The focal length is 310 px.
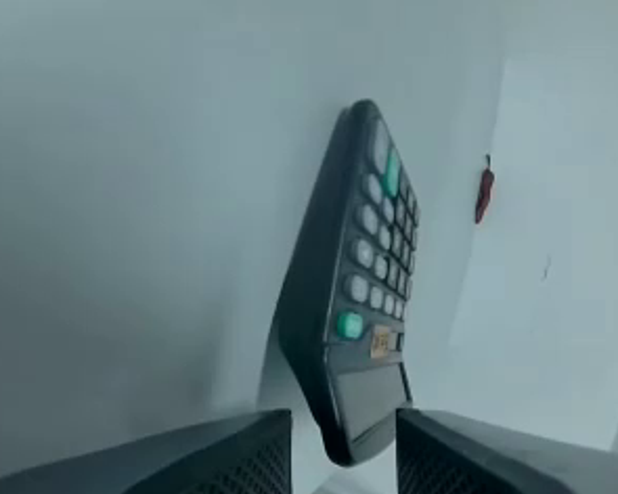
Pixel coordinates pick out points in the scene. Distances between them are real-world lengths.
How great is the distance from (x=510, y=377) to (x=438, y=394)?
197 millimetres

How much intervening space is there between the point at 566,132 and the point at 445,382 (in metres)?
0.778

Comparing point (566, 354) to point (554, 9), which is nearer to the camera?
point (566, 354)

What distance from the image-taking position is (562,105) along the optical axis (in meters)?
0.703

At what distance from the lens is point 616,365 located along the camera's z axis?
1.774 feet

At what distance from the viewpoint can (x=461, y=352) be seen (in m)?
0.757

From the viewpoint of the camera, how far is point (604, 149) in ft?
2.069

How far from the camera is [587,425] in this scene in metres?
0.548

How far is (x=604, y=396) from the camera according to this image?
21.32 inches

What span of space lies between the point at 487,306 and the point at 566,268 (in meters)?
0.231

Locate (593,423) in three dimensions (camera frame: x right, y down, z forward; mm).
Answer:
(705, 442, 540)

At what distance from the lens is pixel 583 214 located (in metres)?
0.646

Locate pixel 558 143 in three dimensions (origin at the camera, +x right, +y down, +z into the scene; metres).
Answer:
(0.678, -0.297, 0.701)

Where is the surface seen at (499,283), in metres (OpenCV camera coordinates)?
(0.497, 0.093, 0.737)

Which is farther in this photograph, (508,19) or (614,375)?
(508,19)

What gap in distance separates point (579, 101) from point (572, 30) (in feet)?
0.926

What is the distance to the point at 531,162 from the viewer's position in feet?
2.412

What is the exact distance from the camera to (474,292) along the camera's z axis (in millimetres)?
768

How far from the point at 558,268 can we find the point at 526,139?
14.72 inches

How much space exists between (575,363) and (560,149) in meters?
0.574
